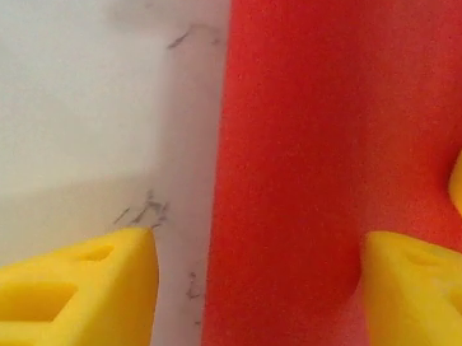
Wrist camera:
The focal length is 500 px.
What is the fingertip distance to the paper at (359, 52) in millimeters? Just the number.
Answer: 46
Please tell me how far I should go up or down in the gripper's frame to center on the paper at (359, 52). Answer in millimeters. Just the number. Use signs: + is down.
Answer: -29
